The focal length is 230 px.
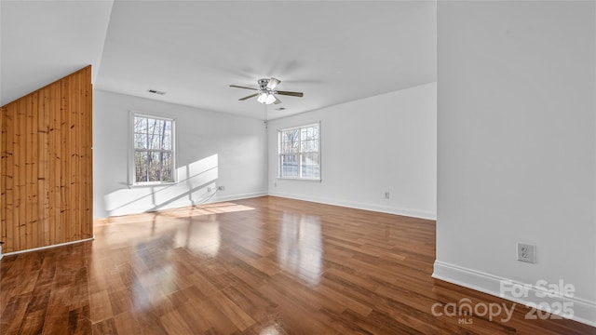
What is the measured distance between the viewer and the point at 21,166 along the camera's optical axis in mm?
2723

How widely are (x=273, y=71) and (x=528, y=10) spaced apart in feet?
8.97

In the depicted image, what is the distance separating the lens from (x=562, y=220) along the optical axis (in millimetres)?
1520

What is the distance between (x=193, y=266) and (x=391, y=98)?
4.43 m

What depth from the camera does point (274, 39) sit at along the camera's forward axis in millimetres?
2605

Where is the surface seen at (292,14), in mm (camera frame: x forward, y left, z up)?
(2188, 50, 1481)

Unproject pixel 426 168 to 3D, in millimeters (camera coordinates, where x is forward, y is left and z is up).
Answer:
(4152, -2367, -26)

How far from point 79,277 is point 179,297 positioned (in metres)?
1.13

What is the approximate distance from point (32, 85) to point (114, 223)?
7.76ft

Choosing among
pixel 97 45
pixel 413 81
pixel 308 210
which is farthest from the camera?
pixel 308 210

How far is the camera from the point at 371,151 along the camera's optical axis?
493cm

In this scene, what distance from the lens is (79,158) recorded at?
3.04 m

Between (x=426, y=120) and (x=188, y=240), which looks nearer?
(x=188, y=240)

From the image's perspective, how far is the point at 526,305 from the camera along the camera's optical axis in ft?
5.28

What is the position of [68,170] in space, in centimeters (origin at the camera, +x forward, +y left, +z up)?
(297, 302, -4)

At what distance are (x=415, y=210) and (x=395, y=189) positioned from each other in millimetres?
540

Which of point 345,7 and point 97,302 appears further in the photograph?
point 345,7

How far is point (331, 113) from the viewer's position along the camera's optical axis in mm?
5652

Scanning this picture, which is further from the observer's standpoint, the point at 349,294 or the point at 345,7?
the point at 345,7

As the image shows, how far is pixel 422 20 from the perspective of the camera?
229 cm

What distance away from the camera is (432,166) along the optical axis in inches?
161

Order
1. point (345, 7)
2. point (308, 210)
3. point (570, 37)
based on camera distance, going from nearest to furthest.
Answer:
point (570, 37), point (345, 7), point (308, 210)

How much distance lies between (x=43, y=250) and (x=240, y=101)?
12.9 feet
